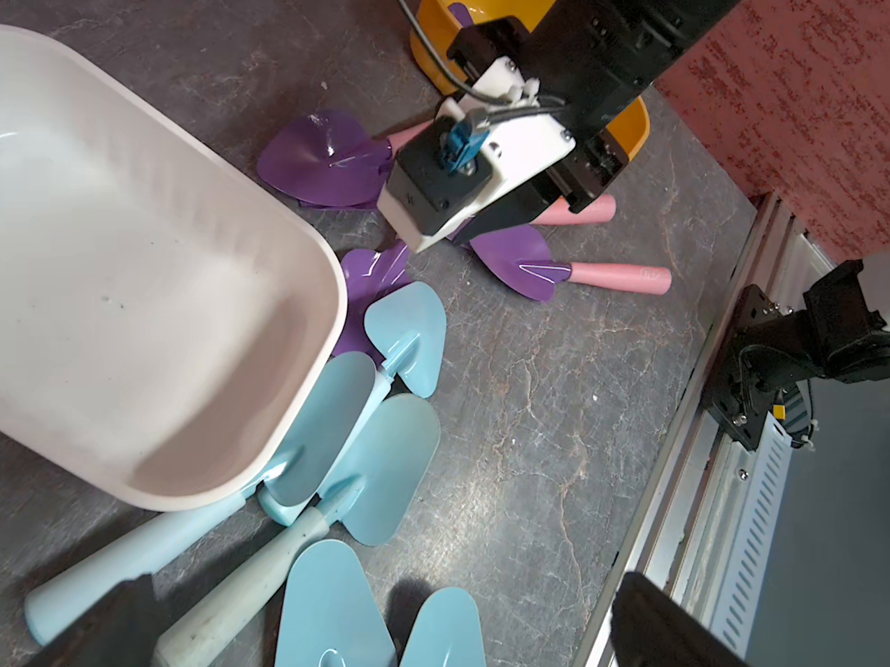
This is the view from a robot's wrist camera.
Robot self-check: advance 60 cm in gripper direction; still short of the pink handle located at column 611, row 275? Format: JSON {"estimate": false}
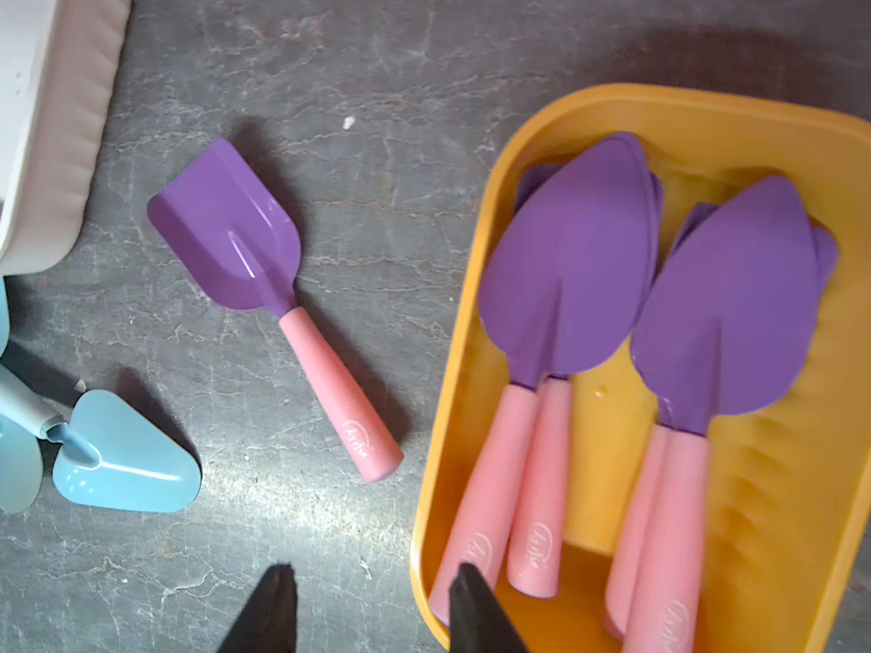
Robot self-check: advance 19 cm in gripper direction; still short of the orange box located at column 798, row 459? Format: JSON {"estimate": false}
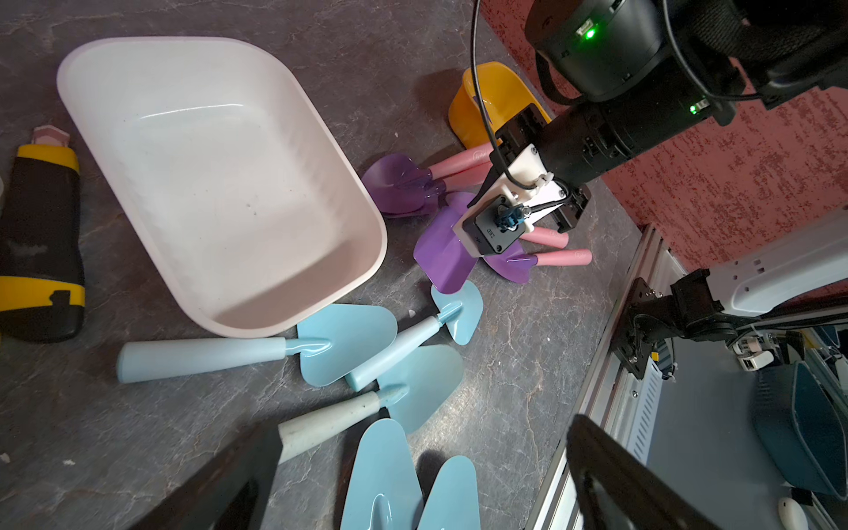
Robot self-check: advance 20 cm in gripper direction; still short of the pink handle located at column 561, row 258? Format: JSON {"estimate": true}
